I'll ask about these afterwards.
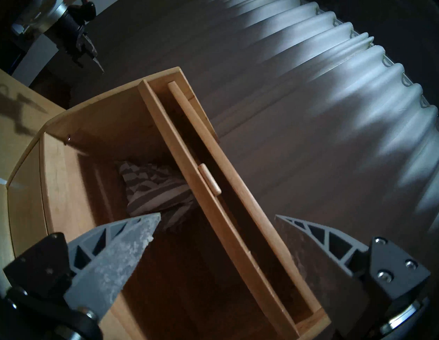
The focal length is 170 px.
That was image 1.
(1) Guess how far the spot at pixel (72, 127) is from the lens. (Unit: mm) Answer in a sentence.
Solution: Seen from the camera, the spot at pixel (72, 127) lies at a depth of 234 millimetres.
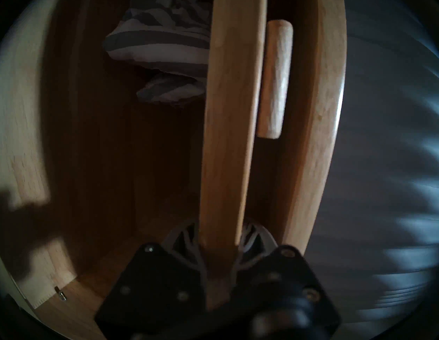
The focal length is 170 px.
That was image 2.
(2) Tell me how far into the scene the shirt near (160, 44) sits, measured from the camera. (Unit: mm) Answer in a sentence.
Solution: The range from the camera to the shirt near (160, 44) is 134 millimetres.
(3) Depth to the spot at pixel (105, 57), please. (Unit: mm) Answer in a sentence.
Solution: The distance between the camera and the spot at pixel (105, 57) comes out to 151 millimetres.
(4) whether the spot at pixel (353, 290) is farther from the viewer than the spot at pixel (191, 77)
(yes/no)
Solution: Yes.
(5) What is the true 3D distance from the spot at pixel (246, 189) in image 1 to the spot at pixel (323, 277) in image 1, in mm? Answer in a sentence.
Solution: The Euclidean distance from the spot at pixel (246, 189) in image 1 to the spot at pixel (323, 277) in image 1 measures 139 millimetres.
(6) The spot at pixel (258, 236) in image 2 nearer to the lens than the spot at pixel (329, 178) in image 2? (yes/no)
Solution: Yes.
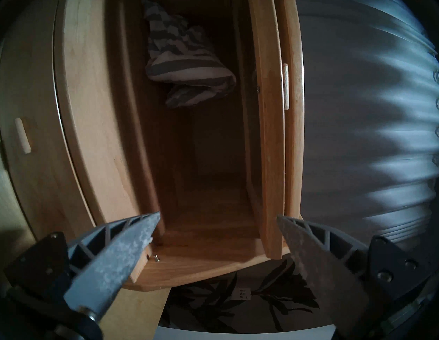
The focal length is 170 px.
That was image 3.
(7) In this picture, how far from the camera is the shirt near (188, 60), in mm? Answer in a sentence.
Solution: The camera is separated from the shirt near (188, 60) by 217 millimetres.
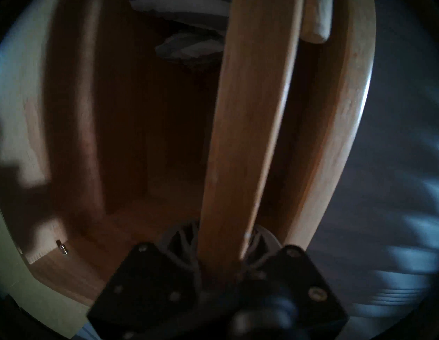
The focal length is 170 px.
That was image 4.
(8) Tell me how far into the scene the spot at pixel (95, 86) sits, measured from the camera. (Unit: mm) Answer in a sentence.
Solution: The depth of the spot at pixel (95, 86) is 141 millimetres.
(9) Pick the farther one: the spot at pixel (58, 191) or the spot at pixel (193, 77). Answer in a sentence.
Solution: Between the spot at pixel (58, 191) and the spot at pixel (193, 77), the one lying at greater depth is the spot at pixel (193, 77).
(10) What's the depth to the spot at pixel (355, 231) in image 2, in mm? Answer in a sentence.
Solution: The camera is separated from the spot at pixel (355, 231) in image 2 by 854 millimetres.
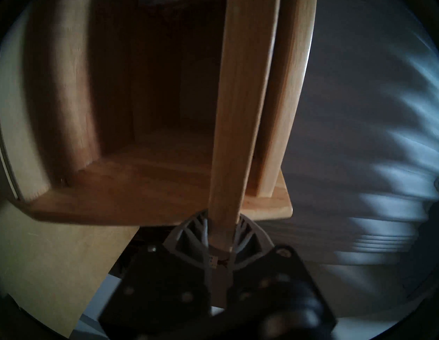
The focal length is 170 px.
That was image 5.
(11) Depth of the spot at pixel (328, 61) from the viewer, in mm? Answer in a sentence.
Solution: In this image, the depth of the spot at pixel (328, 61) is roughly 745 millimetres.
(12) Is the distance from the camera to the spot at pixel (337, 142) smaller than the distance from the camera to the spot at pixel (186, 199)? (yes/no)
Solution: No.
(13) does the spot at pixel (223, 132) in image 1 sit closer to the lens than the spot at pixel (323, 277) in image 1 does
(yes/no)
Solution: No.
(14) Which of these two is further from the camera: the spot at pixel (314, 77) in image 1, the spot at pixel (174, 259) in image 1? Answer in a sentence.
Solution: Given the spot at pixel (314, 77) in image 1 and the spot at pixel (174, 259) in image 1, the farther one from the lens is the spot at pixel (314, 77) in image 1.
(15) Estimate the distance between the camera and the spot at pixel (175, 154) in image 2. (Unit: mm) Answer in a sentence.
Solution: The spot at pixel (175, 154) in image 2 is at a depth of 332 millimetres.
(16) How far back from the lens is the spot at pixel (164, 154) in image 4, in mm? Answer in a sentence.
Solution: Along the camera's viewing axis, the spot at pixel (164, 154) in image 4 is 278 millimetres out.
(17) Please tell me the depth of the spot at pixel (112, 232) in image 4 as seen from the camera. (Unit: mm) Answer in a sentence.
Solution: The distance between the lens and the spot at pixel (112, 232) in image 4 is 175 millimetres.
